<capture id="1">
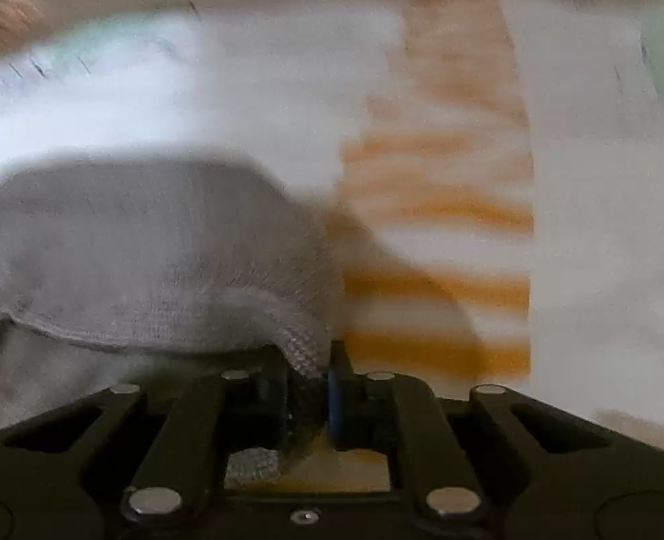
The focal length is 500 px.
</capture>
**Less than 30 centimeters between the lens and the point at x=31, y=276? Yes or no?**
yes

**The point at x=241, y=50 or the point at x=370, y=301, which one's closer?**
point at x=370, y=301

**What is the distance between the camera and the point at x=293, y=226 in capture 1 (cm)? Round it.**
17

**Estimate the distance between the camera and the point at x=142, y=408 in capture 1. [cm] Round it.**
8

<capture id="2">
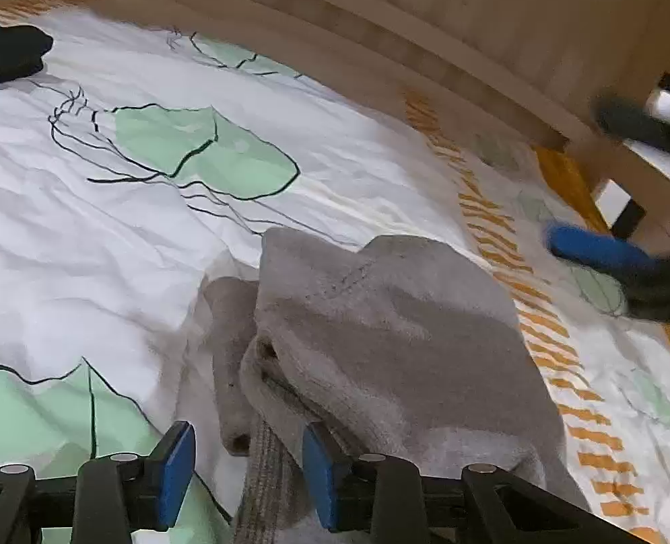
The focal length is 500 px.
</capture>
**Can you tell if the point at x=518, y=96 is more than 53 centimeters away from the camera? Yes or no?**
yes

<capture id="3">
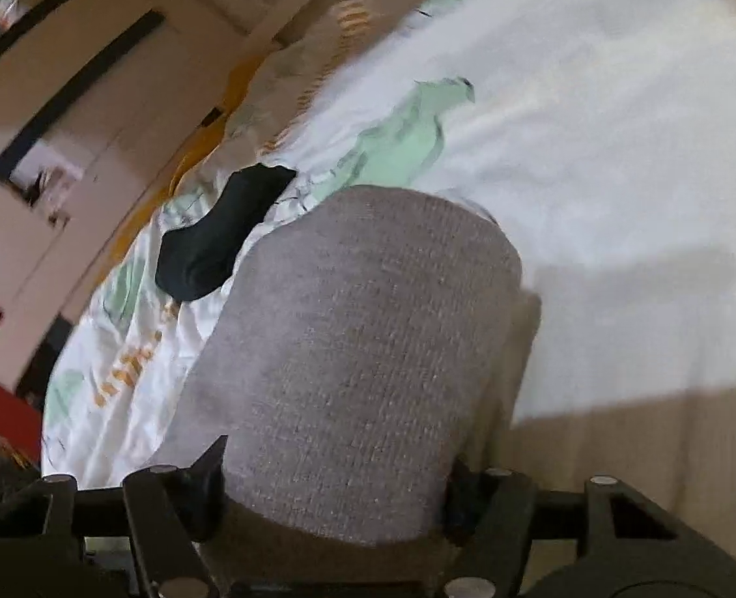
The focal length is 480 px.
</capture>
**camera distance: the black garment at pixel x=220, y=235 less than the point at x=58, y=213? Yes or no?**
yes

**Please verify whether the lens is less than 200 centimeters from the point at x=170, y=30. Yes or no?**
yes

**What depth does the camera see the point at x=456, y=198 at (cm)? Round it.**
30

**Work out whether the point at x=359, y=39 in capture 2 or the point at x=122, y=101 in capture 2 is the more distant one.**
point at x=359, y=39 in capture 2

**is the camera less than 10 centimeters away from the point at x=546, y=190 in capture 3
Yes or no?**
no

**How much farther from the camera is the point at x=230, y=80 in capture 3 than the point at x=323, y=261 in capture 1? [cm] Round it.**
111

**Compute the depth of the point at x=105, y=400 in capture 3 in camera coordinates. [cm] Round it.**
61

